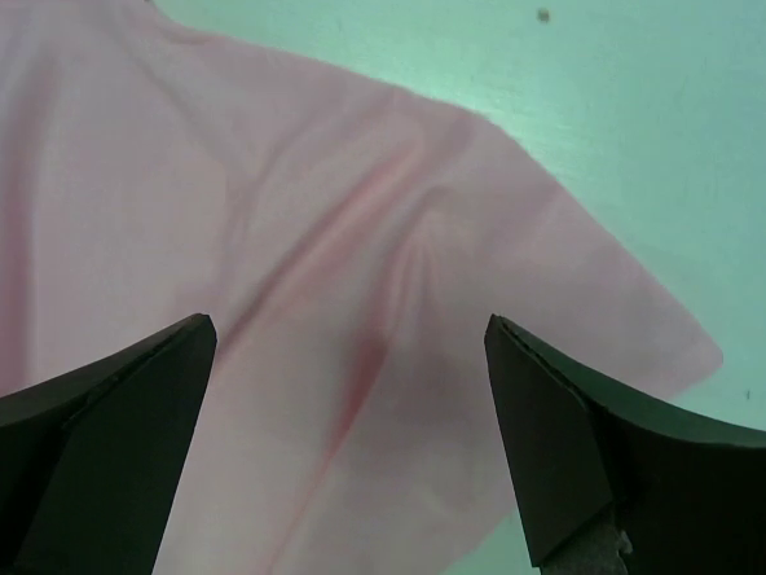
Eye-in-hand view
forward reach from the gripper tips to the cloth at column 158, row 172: 0.140 meters
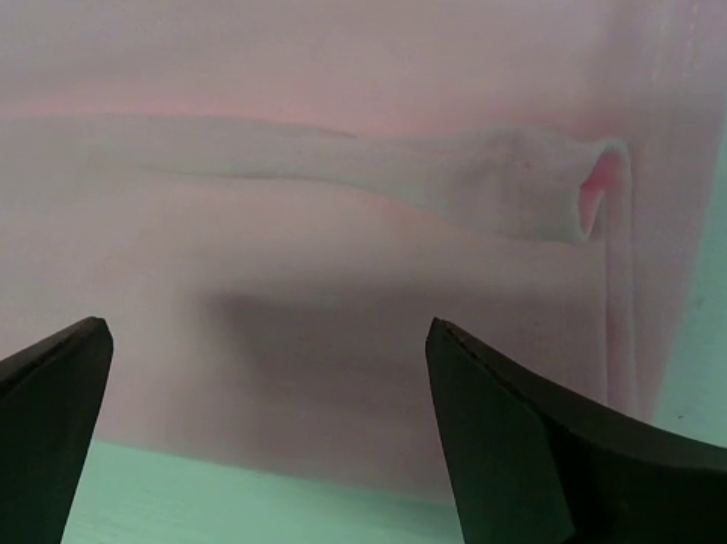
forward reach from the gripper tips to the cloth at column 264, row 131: 0.059 meters
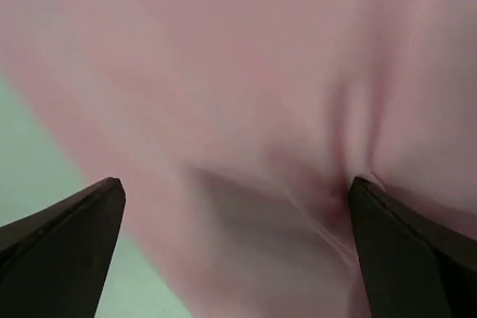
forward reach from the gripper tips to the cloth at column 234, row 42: 0.047 meters
